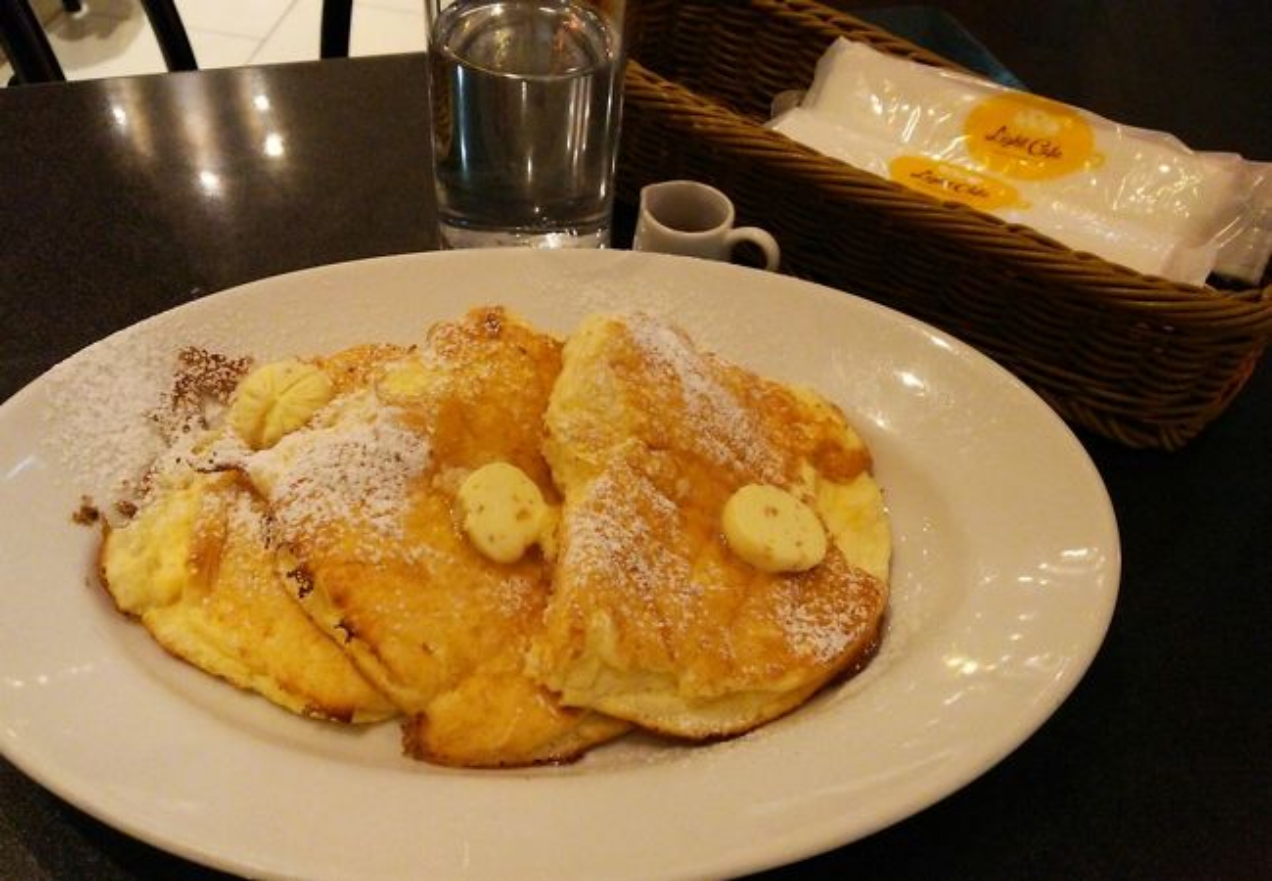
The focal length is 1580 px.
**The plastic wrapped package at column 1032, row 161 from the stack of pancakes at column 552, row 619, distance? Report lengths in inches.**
10.5in

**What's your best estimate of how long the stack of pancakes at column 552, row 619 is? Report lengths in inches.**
8.0in

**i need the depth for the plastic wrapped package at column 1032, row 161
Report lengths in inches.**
21.7in

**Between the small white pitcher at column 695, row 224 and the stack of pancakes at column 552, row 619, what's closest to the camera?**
the stack of pancakes

